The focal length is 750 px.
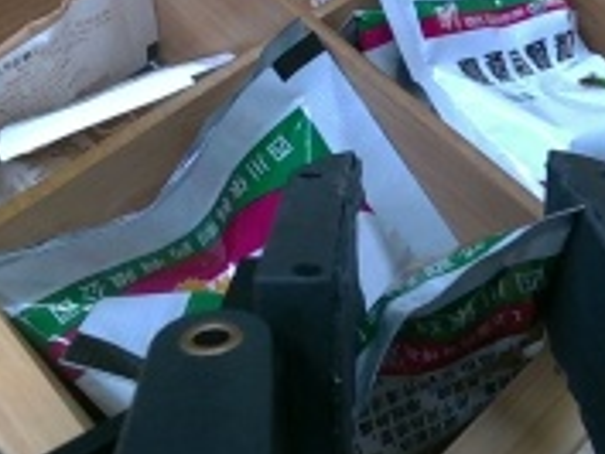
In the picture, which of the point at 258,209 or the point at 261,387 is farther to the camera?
the point at 258,209

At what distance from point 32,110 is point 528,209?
0.124 m

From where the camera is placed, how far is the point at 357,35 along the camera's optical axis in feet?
0.443

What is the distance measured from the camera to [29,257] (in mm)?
115

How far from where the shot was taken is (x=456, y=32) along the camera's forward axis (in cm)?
13.6

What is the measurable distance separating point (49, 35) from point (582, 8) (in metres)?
0.121

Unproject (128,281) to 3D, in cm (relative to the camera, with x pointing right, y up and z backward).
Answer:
(-2.7, -0.8, -12.3)

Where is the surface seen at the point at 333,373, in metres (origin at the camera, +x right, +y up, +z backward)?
(0.003, -0.013, -0.070)

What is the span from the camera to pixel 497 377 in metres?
0.095

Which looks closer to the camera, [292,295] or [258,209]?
[292,295]

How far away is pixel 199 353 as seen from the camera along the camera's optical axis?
0.066 metres

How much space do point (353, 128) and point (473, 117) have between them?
0.021 m

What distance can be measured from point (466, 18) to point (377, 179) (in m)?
0.038

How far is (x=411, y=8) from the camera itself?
0.127 m

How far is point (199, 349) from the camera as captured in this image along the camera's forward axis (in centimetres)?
6.7

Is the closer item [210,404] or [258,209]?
[210,404]

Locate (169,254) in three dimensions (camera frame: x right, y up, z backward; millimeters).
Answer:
(-21, -4, -124)

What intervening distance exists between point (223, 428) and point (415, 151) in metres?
0.078

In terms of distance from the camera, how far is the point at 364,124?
0.131m

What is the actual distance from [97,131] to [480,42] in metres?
0.079

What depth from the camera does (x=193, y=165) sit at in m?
0.121
